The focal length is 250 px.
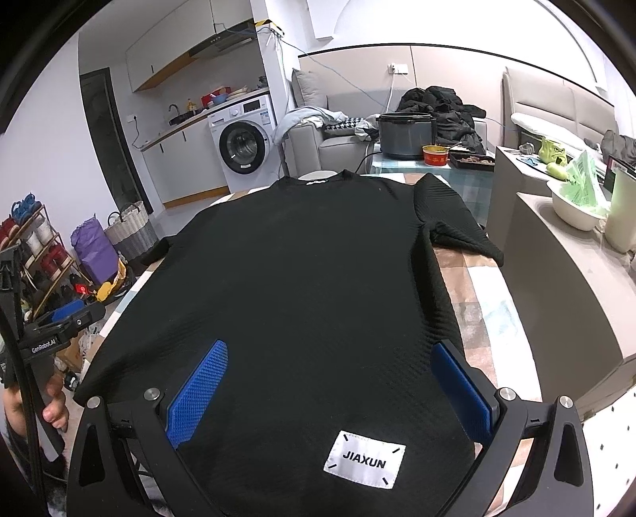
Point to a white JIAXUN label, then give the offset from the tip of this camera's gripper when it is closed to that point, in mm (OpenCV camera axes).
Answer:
(364, 459), offset (31, 123, 31)

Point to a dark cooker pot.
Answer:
[405, 135]

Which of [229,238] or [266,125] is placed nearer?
[229,238]

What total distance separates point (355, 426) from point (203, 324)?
0.811ft

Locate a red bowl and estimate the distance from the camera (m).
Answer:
(435,154), 0.945 m

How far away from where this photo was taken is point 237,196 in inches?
28.83

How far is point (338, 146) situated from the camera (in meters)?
1.81

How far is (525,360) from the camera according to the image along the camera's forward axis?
0.19 m

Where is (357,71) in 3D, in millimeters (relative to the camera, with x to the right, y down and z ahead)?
(325, -2147, 1935)

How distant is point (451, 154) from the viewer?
995 mm

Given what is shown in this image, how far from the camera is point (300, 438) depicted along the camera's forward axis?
185 mm

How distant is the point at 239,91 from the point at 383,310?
100.90 inches

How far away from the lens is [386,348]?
247 millimetres

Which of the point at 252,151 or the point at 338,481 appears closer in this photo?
the point at 338,481

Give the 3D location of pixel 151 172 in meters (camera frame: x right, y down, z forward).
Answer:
(-2.387, -1.366, 2.478)

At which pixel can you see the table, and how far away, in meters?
[476,302], 0.268 meters

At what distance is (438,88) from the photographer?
5.607 feet

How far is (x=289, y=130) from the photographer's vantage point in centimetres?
173.8

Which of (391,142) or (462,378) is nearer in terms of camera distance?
(462,378)

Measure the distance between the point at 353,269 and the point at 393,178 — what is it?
414 millimetres

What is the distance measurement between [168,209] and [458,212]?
3.57m

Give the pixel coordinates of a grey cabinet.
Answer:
(556, 255)
